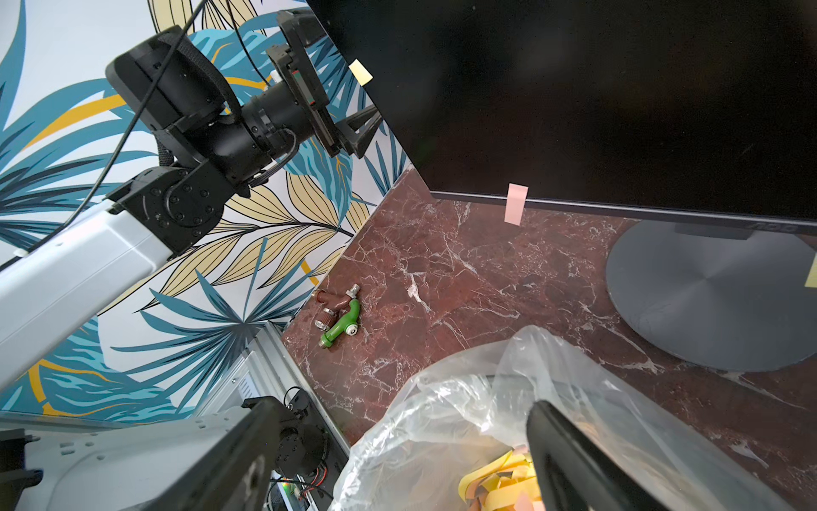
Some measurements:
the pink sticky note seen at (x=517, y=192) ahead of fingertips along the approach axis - 0.249 m
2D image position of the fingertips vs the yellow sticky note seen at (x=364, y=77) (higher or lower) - lower
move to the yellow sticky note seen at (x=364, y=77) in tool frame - 0.037 m to the left; 0.104 m up; 0.240 m forward
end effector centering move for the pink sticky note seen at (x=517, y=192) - 0.126 m to the right; 0.001 m up
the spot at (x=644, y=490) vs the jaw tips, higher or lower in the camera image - lower
